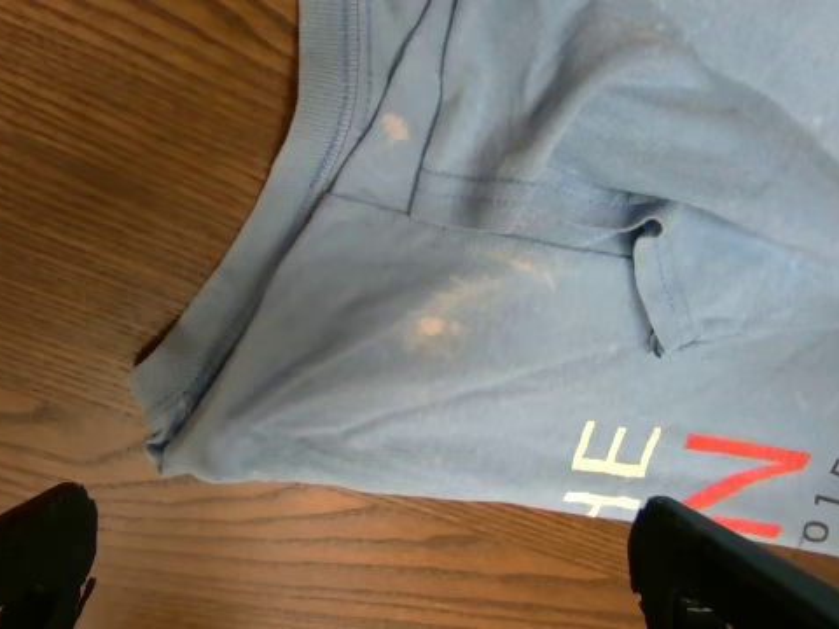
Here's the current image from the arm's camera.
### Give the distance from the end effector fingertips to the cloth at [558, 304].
0.135 metres

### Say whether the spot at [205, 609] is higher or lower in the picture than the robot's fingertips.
lower

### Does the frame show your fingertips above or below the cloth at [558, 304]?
below

